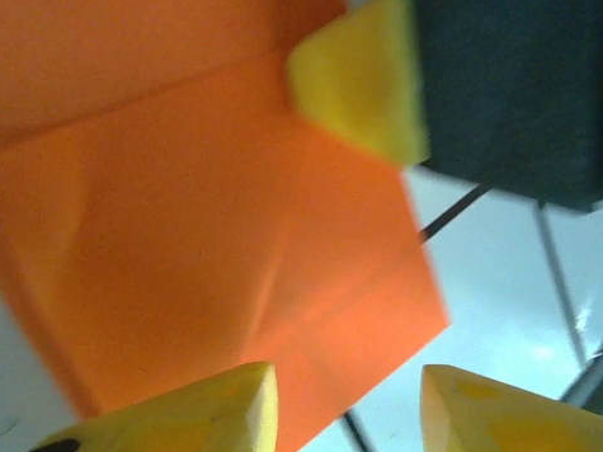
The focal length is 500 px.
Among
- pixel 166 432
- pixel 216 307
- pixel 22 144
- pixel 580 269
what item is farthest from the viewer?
pixel 580 269

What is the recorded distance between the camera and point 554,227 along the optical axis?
0.18 meters

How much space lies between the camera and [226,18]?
11.1 cm

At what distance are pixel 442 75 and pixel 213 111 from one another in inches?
2.01

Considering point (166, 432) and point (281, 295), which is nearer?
point (166, 432)

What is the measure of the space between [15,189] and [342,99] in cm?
6.5

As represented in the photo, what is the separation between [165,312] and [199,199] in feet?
0.08

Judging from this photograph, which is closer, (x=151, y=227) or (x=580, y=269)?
(x=151, y=227)

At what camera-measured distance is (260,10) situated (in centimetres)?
11.5

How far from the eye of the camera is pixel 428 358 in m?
0.15

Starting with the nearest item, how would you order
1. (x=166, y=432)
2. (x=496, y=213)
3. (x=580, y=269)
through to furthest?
(x=166, y=432), (x=496, y=213), (x=580, y=269)

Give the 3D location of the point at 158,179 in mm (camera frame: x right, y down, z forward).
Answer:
(-30, -10, 108)

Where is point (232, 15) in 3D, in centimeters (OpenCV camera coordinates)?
(-1.5, -4.7, 11.2)

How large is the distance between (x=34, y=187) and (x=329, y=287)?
71 mm

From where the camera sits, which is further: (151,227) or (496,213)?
(496,213)

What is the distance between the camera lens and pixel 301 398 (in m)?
0.13

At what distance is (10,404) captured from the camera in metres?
0.10

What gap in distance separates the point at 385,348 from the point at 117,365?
0.07 m

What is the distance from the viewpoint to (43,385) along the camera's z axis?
0.10 metres

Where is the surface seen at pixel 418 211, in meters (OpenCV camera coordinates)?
(0.034, -0.004, 0.146)

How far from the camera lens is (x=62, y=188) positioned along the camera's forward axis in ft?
0.33

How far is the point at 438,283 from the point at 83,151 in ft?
0.34

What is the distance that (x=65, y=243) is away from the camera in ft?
0.33
